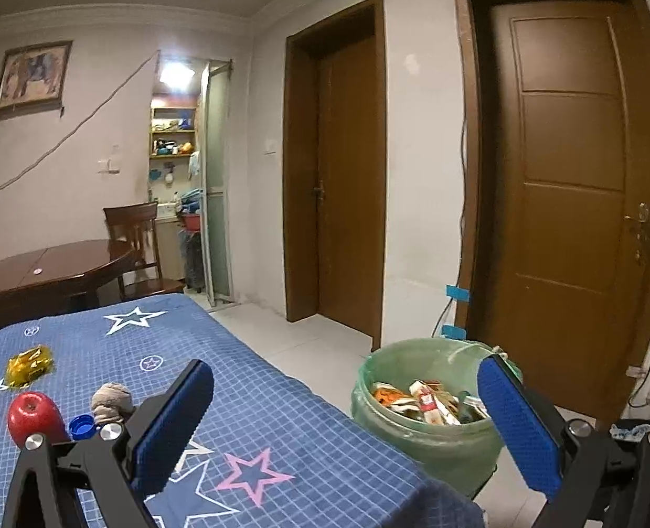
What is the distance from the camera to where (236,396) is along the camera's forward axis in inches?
14.51

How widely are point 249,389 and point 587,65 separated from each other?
1.830 m

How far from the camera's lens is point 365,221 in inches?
83.22

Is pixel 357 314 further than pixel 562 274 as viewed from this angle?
Yes

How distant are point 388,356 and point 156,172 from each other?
3.806 meters

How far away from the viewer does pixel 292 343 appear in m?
2.166

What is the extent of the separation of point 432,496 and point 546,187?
1.486 metres

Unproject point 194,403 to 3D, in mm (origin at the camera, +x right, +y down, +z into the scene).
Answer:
(-44, 46, 94)

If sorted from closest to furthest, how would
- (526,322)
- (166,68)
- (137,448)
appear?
1. (137,448)
2. (526,322)
3. (166,68)

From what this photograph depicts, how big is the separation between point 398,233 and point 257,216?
4.488 ft

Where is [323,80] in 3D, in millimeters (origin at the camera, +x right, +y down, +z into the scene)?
(-34, -1411, 2203)

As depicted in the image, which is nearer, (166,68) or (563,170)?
(563,170)

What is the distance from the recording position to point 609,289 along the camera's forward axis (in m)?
1.037

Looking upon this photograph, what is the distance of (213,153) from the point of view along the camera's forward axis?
259.5 centimetres

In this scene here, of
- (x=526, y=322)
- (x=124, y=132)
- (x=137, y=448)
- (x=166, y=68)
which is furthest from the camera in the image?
(x=166, y=68)

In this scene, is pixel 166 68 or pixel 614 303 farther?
pixel 166 68

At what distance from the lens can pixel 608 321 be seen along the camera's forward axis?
1.046 meters

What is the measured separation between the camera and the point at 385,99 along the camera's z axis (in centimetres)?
158.8

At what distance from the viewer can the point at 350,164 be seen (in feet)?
7.014

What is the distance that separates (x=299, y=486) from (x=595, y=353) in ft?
5.185

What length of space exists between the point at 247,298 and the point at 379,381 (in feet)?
8.133

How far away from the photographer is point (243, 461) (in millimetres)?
263

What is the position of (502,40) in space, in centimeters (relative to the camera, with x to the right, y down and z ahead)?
(89.5, -119.4, 120.3)
